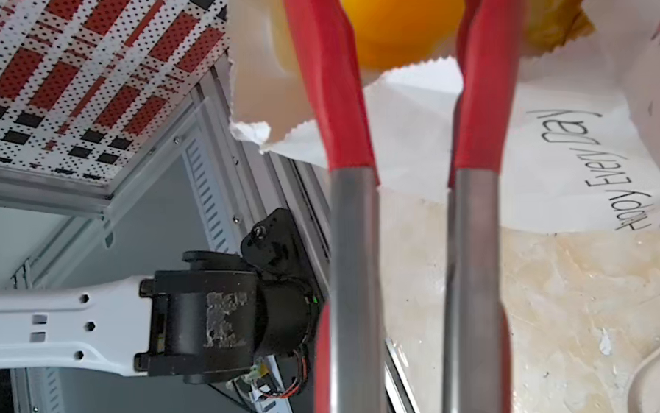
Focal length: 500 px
(1) Compared with the surface at (341,305), is the surface at (115,2) closer to the camera? True or false?
Solution: False.
(2) If you stretched a string from the surface at (171,363) straight to the surface at (115,2), how long would it be? I need it in millimeters. Tell me briefly.
Solution: Measured point to point, the surface at (171,363) and the surface at (115,2) are 350 mm apart.
(3) Distance of the surface at (586,360) from the lens? I need it in millimeters. Tell me briefly.
Solution: The surface at (586,360) has a depth from the camera of 317 mm.
(4) Measure the surface at (65,203) to the surface at (586,360), straight line. I need it in millimeters. Tell me briefly.
Solution: As the crow flies, the surface at (65,203) to the surface at (586,360) is 646 mm.
(5) The surface at (171,363) — depth? I need it in millimeters. Tell me briefly.
Solution: The camera sees the surface at (171,363) at a depth of 355 mm.
(6) Would the surface at (533,241) be farther from the viewpoint than the surface at (65,203)? True or false?
Solution: False.
